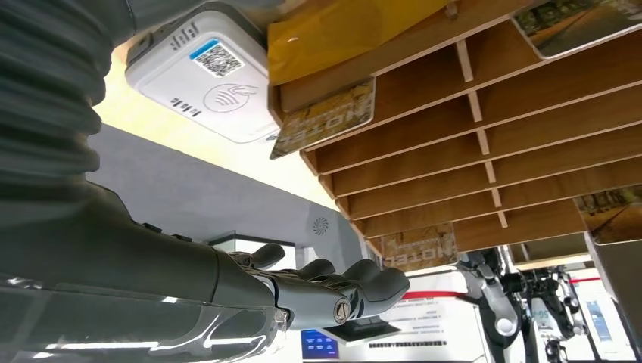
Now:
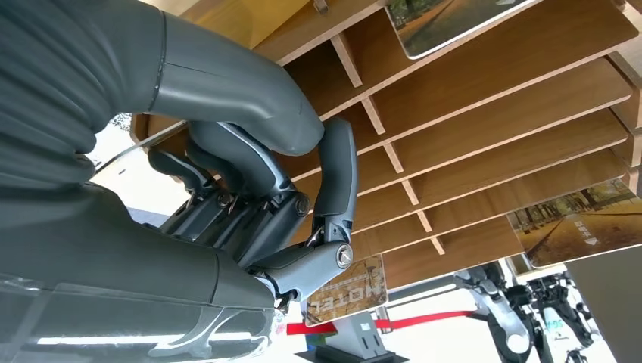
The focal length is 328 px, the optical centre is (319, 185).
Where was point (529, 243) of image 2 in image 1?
[593, 223]
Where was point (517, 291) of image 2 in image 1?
[511, 279]
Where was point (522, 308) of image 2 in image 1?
[514, 295]
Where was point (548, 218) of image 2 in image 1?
[614, 204]
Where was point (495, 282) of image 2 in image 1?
[492, 268]
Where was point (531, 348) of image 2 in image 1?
[518, 332]
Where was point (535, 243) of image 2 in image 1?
[599, 224]
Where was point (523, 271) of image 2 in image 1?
[520, 261]
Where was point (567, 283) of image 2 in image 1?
[559, 278]
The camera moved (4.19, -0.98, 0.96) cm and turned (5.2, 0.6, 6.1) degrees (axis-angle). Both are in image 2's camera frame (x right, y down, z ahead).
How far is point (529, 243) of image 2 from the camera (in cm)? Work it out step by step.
Same point in image 1: (593, 223)
Lens distortion: small
Corrected for the turn = (593, 223) rotated by (-5.2, -0.6, -6.1) degrees = (594, 224)
Parallax in x = 594 - 529 = 65 px
Pixels from centre = 594 - 319 = 275 px
Depth = (focal length × move right - pixels from centre × move ahead) / parallax = (328 × 4.19 - 275 × 0.96) / 65 = (1374.32 - 264) / 65 = 1110.32 / 65 = 17.1 cm
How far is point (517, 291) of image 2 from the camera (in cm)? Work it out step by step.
Same point in image 1: (511, 279)
Lens distortion: small
Corrected for the turn = (511, 279) rotated by (-5.2, -0.6, -6.1) degrees = (522, 290)
Parallax in x = 522 - 517 = 5 px, too small to triangulate
Estimated depth ≈ 179.4 cm
